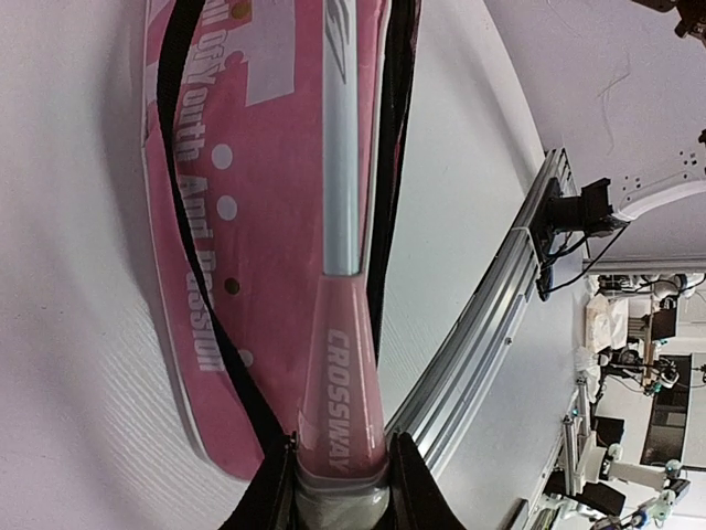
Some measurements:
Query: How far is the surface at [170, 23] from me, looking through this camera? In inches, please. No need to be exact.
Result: 7 inches
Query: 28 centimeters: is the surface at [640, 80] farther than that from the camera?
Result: yep
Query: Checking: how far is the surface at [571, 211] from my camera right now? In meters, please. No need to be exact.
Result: 0.56 meters
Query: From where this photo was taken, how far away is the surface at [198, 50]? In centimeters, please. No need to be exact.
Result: 17 centimeters
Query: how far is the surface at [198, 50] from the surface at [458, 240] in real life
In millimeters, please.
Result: 342 millimeters
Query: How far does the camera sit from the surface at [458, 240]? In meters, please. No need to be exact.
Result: 0.42 meters
